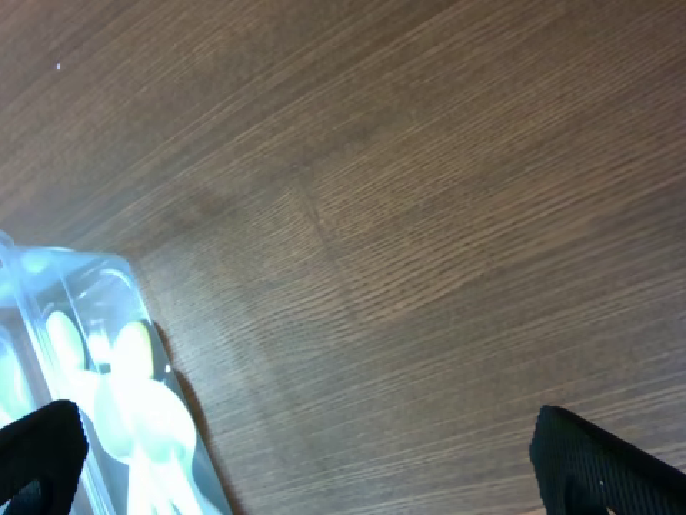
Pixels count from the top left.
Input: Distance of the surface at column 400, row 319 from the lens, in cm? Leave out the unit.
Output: 26.6
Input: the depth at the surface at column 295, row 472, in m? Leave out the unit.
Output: 0.285
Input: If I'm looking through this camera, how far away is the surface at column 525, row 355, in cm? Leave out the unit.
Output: 24.7
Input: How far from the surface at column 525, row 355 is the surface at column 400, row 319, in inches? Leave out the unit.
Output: 2.6
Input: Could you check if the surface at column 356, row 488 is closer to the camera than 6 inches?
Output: No.
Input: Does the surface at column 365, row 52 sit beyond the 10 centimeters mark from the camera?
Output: Yes.
